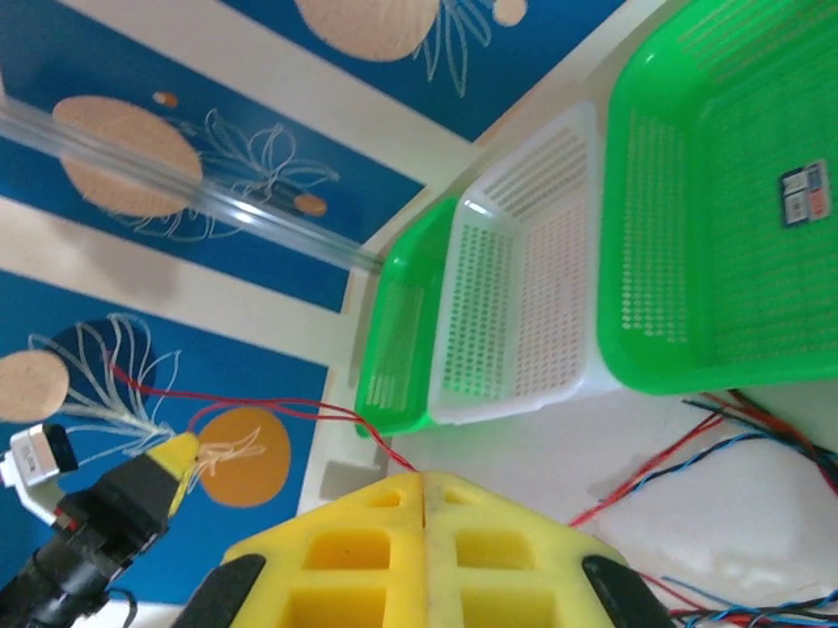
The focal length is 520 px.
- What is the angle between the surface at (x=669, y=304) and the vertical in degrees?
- 11°
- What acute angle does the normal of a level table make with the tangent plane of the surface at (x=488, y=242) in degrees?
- 11°
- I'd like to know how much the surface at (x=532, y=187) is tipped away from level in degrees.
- 78°
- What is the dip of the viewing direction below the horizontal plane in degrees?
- 25°
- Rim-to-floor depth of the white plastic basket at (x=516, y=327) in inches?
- 3.9 inches
